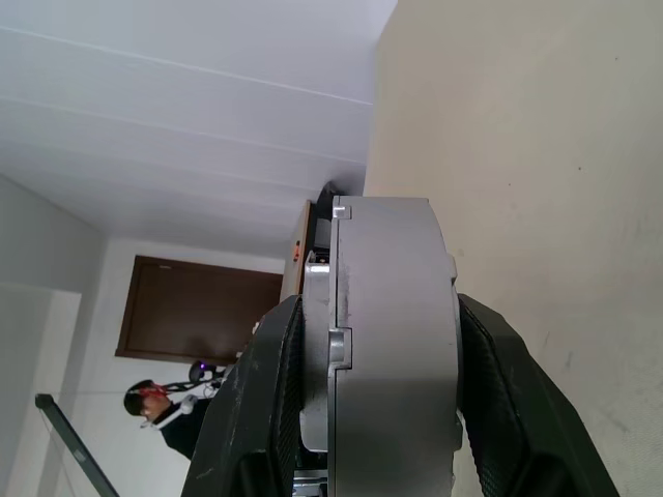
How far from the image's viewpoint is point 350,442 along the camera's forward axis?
0.246 ft

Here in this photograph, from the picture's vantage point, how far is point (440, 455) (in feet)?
0.246

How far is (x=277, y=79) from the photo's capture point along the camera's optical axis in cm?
86.6

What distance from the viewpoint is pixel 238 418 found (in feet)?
0.208

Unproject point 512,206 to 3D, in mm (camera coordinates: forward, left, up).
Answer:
(271, -124, 28)

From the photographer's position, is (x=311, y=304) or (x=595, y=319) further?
(x=595, y=319)

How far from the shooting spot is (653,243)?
0.173 m

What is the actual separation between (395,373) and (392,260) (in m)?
0.023

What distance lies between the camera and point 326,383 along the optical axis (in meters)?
0.082

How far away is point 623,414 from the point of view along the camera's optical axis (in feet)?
0.569

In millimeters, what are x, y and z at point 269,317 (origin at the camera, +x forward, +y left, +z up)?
(82, 11, -14)

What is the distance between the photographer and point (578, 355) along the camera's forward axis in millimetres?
203

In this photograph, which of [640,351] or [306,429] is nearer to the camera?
[306,429]

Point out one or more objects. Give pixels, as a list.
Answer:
- person [155,408]
- dark door [193,311]

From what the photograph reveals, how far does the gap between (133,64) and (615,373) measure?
1.018 m

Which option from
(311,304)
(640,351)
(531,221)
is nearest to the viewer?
(311,304)

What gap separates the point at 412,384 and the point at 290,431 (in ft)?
0.076

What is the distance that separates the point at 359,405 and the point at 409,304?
21mm
